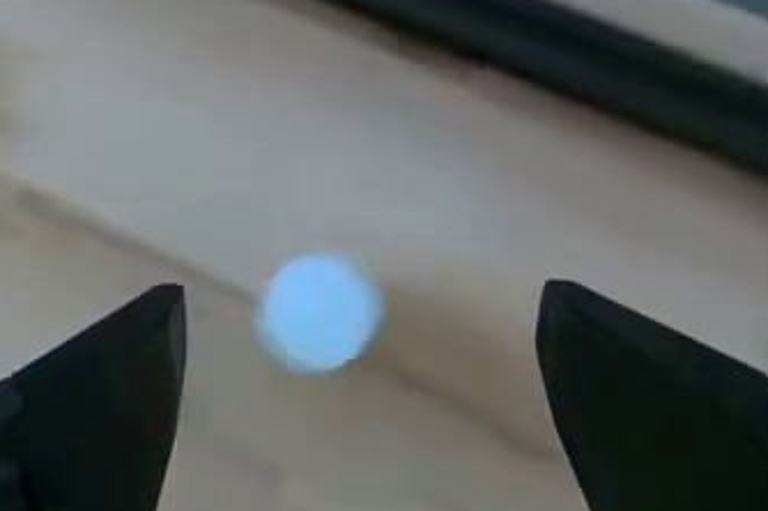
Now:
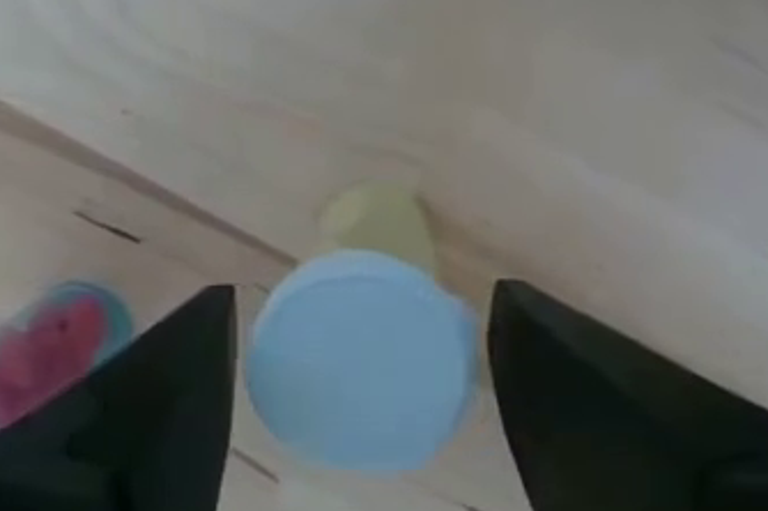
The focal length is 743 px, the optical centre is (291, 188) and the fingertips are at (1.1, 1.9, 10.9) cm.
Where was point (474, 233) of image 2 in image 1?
[418, 296]
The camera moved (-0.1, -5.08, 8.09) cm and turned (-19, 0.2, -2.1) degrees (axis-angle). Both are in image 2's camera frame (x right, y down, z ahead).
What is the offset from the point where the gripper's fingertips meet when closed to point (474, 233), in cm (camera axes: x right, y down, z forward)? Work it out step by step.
Match in image 1: (418, 296)
Lens distortion: small
With the camera's turn undone = (418, 296) rotated by (19, -0.2, 2.1) degrees = (417, 52)
Disparity in y = 52 - 233 = -181 px
Pixels from centre = 52 - 188 = -136 px
Depth = (focal length × move down - pixels from centre × move ahead) / disparity = (743 × (-5.08) - (-136) × 8.09) / (-181) = (-3774.44 - (-1100.24)) / (-181) = -2674.2 / (-181) = 14.8 cm
Right of the camera = (x - centre x) × depth / focal length = (474 - 291) × 14.8 / 743 = 3.6 cm
Down from the camera = (y - centre y) × depth / focal length = (233 - 188) × 14.8 / 743 = 0.9 cm
Offset = (right, down, depth) - fingertips = (3.6, 0.9, 14.8) - (1.1, 1.9, 10.9) = (2.5, -1.0, 3.9) cm
Between the fingers? no
